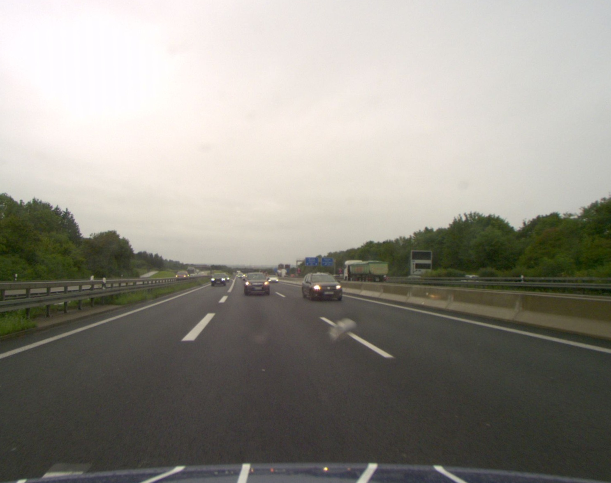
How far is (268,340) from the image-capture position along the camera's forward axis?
30.0 ft

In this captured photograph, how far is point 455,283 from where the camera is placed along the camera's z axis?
4390 centimetres

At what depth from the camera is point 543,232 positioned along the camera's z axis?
69180mm

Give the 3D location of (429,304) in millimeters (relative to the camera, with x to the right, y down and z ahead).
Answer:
(4836, 2614, 16076)

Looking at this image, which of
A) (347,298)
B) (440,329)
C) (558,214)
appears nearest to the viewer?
(440,329)

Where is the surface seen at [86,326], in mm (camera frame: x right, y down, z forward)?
(-7395, 2836, 11331)

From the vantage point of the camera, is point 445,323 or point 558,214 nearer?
point 445,323

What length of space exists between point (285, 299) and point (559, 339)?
14798 millimetres

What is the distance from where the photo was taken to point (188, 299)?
23.0m

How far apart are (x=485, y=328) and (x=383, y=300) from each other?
391 inches

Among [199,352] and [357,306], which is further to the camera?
[357,306]

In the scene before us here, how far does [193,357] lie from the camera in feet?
23.5

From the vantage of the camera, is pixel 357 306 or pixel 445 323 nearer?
pixel 445 323

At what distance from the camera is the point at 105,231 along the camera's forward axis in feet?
219

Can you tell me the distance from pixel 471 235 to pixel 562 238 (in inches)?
692

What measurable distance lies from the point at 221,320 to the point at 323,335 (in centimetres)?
463

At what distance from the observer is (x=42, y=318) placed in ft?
40.3

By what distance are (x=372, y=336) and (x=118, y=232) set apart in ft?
237

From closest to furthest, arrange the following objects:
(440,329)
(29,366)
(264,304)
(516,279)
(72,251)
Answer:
(29,366) < (440,329) < (264,304) < (516,279) < (72,251)

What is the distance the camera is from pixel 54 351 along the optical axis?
7580 millimetres

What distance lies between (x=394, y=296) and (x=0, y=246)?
39.8m

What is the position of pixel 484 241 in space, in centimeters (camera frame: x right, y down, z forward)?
(3039, 37, 7175)

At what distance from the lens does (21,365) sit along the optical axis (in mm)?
6343
